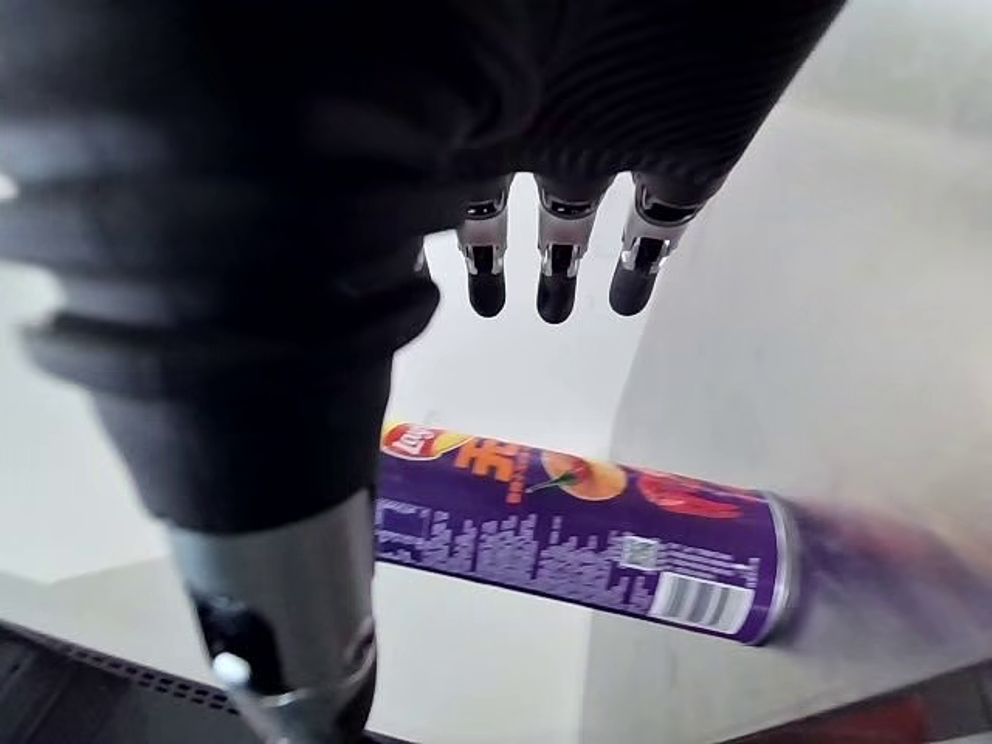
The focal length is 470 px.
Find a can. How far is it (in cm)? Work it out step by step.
Location: (667, 549)
Edges: (572, 602), (599, 462)
Size in pixels = sqrt((599 - 572)^2 + (602 - 462)^2) = 143 px
Physical size: about 5.3 cm
Distance = focal length * physical size / size in pixels = 470 * 5.3 / 143 = 17.4 cm
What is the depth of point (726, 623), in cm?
16.9
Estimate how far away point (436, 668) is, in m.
0.551
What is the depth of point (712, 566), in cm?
16.7
